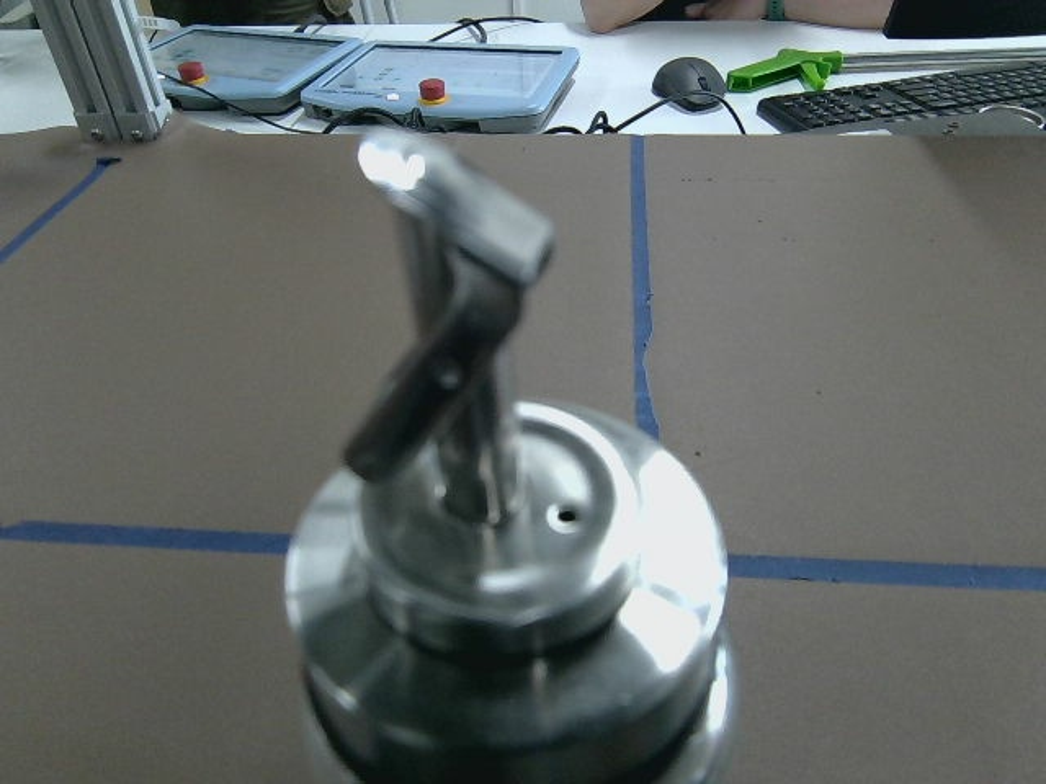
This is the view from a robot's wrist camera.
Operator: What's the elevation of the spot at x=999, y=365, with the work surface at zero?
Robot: 0 mm
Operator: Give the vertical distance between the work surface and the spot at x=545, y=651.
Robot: 118 mm
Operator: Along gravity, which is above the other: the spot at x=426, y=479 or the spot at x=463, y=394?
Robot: The spot at x=463, y=394
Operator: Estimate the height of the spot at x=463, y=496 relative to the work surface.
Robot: 132 mm
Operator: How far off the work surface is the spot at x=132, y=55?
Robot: 70 mm
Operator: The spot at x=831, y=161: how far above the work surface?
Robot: 0 mm
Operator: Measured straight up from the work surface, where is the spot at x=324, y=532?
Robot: 116 mm
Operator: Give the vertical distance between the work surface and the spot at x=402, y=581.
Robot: 124 mm
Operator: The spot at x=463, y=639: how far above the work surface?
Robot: 121 mm
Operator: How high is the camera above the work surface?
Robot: 238 mm
